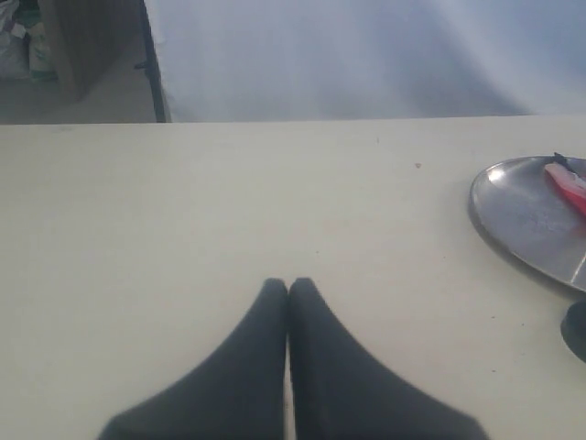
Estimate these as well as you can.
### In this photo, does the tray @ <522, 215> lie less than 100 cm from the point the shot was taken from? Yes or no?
Yes.

